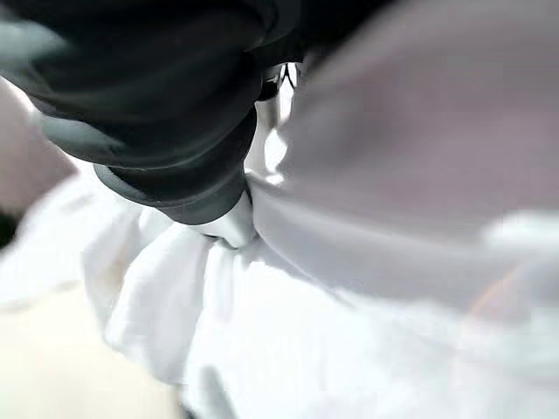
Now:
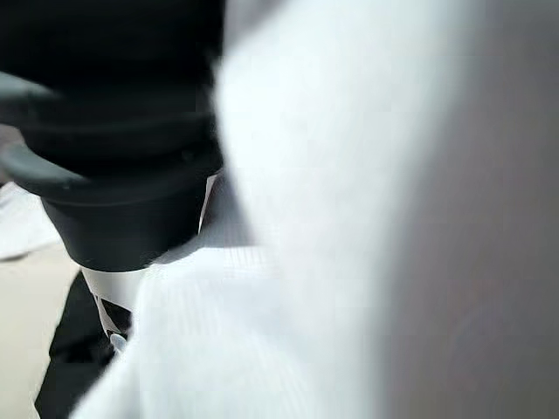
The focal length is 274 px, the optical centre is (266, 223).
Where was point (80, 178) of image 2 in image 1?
moved
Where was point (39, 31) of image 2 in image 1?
on the gripper
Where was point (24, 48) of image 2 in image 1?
on the gripper
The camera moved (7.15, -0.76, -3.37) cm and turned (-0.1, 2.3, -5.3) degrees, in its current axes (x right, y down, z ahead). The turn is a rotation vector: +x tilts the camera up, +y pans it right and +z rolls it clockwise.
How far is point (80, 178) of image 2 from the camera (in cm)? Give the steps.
Same point in image 1: it moved, so can't triangulate
Depth by eye ≈ 5.5 cm
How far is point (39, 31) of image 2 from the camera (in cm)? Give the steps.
Same point in image 1: it moves with the camera, so can't triangulate
Depth by eye ≈ 3.9 cm
